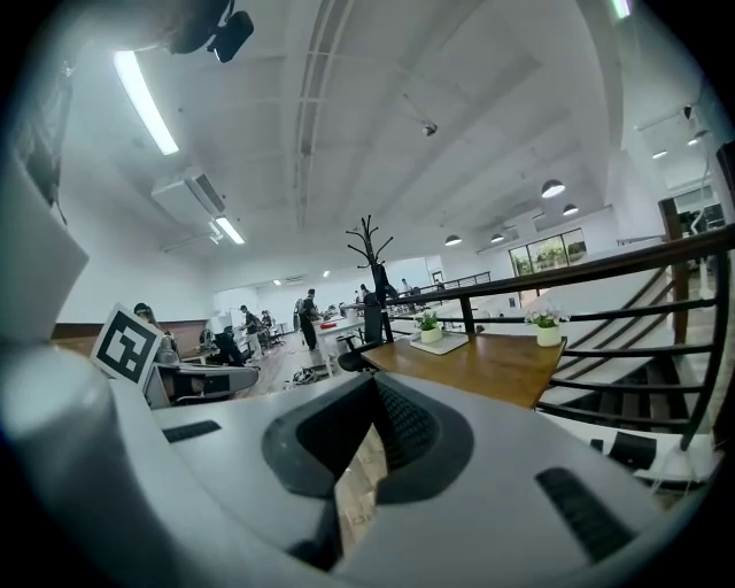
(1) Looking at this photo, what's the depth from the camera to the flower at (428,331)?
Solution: 99 centimeters
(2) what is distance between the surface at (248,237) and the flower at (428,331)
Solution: 500 centimeters
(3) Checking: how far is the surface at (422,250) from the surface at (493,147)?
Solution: 343 centimeters
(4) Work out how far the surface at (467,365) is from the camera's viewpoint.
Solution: 62 centimeters
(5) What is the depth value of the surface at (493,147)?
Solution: 252 centimeters
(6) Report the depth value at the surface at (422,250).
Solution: 537 centimeters
